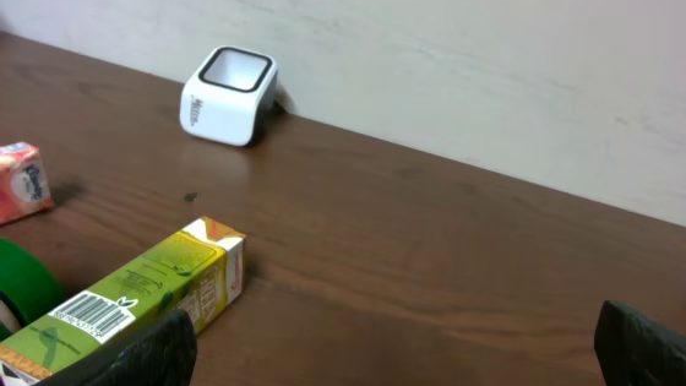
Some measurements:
Suppose another picture is butted against this photo's left edge. Is the green packet @ (x=186, y=276) nearer that shared border than the opposite edge?
=> yes
Were the green packet @ (x=186, y=276) dragged directly toward the gripper, would it drift left or right in this view?
=> right
